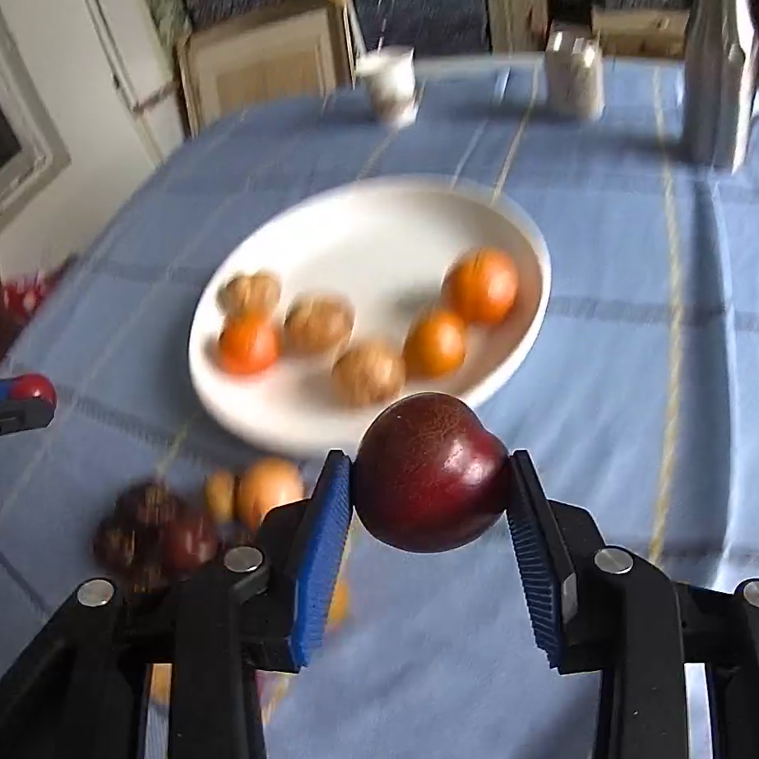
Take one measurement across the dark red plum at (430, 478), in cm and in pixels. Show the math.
Real span ≈ 3.9 cm
Edges: (430, 394), (430, 553)
Span in pixels = 553 − 394 = 159 px
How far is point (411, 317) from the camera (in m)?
0.352
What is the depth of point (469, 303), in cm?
30.9
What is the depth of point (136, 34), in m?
1.238
